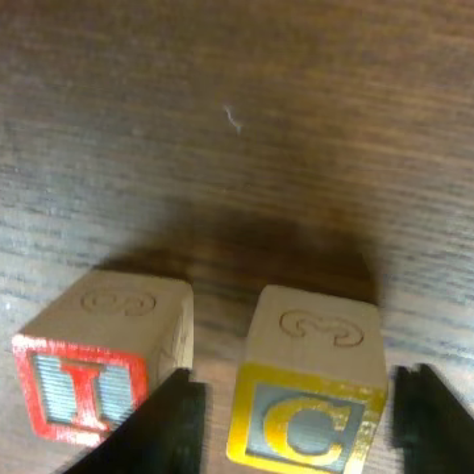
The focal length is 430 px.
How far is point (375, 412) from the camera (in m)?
0.081
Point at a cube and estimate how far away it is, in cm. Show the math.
Pixel: (311, 387)
Edge pixels: (239, 371), (385, 399)
Size in the image = √((385 − 239)² + (399 − 371)²) = 149 px
True size ≈ 2.8 cm
Depth = focal length × true size ÷ size in the image = 430 × 2.8 ÷ 149 = 8.1 cm
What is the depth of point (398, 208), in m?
0.097
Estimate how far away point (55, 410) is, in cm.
9.4
